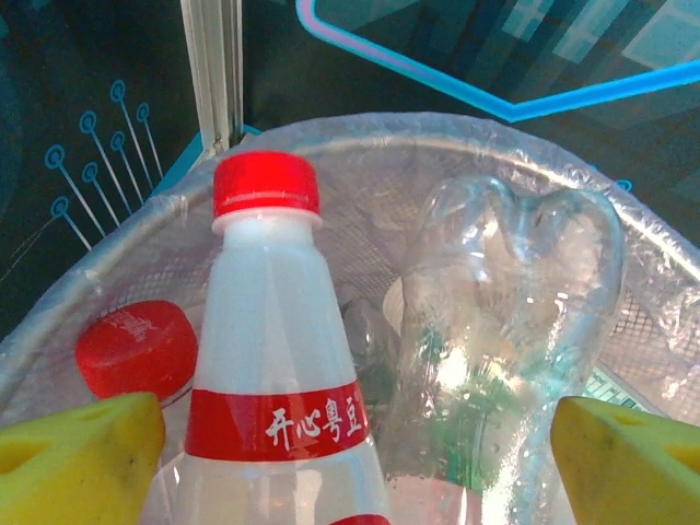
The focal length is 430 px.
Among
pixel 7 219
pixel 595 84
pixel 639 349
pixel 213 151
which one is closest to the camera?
pixel 639 349

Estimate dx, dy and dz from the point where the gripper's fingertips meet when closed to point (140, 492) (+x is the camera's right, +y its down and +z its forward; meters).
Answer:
(-0.044, 0.013, -0.007)

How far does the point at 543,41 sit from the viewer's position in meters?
0.322

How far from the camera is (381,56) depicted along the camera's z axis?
38.0 centimetres

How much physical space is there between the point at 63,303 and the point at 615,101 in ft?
1.297

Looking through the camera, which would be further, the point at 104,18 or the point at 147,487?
the point at 104,18

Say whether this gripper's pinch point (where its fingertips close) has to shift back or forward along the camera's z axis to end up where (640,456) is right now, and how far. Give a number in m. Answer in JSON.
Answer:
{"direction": "back", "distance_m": 0.027}

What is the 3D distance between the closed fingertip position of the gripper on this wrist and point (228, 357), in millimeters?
31

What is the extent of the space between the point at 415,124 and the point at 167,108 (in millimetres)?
334

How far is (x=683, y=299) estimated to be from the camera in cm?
17.1

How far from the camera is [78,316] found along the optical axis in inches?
4.38

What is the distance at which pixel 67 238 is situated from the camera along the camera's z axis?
339 millimetres

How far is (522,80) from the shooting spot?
35.4 centimetres

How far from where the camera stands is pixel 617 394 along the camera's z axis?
200 mm

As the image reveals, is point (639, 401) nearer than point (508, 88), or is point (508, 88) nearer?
point (639, 401)

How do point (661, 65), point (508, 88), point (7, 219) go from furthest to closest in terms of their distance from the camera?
point (508, 88), point (661, 65), point (7, 219)

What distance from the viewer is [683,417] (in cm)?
17.2

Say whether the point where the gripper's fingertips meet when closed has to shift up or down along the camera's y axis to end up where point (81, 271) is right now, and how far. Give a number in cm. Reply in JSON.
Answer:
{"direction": "up", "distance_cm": 3.2}

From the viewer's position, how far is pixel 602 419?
0.250 ft

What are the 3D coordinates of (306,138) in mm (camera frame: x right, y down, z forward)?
(-14, -41, 143)

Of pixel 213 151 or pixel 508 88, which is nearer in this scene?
pixel 508 88

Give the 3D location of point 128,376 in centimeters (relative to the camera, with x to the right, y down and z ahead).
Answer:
(-5.8, 3.0, 11.0)

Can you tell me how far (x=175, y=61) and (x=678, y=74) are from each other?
0.409 metres

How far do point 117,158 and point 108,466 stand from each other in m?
0.349

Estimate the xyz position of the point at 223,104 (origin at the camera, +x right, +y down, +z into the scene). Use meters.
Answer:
(-0.136, -0.170, 0.457)

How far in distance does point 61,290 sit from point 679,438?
137mm

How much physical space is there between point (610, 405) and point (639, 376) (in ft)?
0.439
